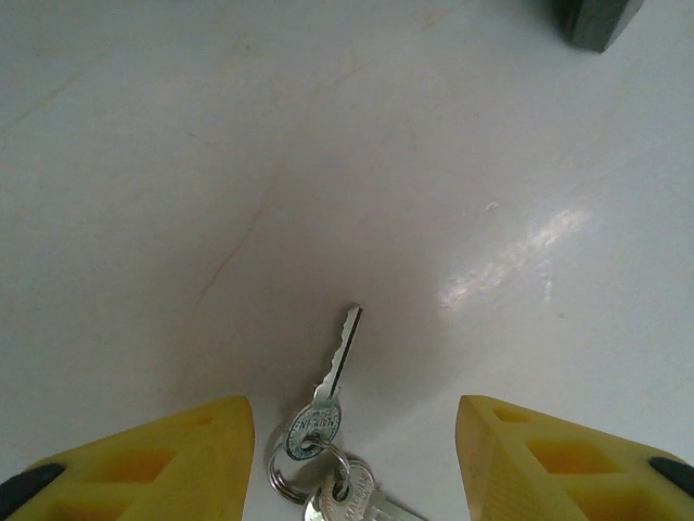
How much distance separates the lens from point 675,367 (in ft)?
0.404

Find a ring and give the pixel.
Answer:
(291, 474)

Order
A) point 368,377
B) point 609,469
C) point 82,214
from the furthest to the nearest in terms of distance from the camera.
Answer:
1. point 368,377
2. point 82,214
3. point 609,469

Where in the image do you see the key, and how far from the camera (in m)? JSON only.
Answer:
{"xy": [337, 364], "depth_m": 0.104}

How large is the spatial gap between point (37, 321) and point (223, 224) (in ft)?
0.148

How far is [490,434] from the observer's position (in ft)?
0.239

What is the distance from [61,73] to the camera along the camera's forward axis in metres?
0.080

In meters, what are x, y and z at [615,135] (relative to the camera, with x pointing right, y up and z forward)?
(0.065, 0.030, 0.102)

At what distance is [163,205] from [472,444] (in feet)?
0.260

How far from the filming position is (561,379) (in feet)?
0.385

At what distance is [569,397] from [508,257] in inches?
1.88

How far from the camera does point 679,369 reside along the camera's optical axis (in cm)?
12.4

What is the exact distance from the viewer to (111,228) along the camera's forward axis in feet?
0.291

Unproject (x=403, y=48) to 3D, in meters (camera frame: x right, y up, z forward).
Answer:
(0.012, 0.044, 0.089)

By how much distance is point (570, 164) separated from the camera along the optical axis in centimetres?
10.2

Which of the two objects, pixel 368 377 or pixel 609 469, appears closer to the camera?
pixel 609 469

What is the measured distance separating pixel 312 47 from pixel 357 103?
14mm

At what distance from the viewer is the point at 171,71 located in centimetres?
8.3

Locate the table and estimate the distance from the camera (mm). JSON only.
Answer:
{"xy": [163, 163], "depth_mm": 87}

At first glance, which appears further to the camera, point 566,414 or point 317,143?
point 566,414
